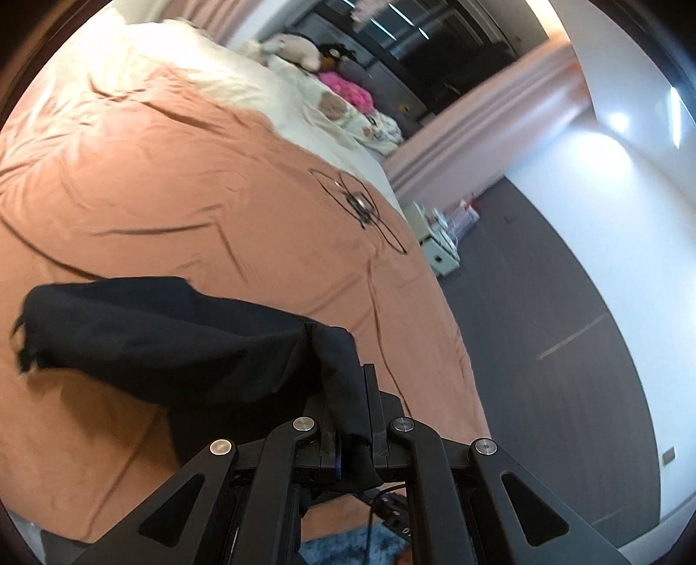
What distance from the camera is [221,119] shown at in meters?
0.52

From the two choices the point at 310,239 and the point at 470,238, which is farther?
the point at 470,238

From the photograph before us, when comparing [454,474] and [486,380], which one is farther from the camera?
[486,380]

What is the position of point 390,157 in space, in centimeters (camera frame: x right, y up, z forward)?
(24.9, 85.1, 144.1)

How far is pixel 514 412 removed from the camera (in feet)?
3.83

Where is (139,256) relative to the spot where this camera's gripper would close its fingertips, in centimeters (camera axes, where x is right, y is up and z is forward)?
(-28.5, 9.3, 14.8)

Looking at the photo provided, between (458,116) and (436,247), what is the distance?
2.685 ft

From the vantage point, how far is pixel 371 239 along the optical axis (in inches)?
29.49

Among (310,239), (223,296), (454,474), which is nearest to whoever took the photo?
(454,474)

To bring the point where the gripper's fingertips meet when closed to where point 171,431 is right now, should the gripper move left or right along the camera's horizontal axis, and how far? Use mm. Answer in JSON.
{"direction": "left", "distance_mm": 185}

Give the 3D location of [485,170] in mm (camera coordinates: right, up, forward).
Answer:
(908, 860, 1466)

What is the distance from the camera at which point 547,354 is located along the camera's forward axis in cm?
112.5

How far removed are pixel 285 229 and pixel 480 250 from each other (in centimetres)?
148.2

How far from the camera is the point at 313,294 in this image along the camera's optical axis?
49.8cm

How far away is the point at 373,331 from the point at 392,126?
4.620 feet

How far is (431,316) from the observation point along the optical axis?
2.638ft

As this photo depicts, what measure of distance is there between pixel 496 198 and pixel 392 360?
162.5 cm

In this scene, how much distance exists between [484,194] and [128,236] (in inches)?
78.32

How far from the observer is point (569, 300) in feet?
3.59

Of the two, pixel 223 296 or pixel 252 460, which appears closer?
pixel 252 460

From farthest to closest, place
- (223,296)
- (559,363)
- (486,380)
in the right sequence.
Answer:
(486,380) > (559,363) > (223,296)

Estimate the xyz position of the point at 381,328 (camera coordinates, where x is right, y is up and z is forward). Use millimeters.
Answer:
(71, -66, 585)

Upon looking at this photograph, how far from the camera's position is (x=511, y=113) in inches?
43.26

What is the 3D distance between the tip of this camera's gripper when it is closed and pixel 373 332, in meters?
0.43

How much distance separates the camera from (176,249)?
328 millimetres

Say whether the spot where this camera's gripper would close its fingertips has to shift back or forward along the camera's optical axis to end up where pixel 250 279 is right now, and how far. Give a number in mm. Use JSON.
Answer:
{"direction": "forward", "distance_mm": 276}

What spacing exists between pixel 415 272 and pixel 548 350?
967mm
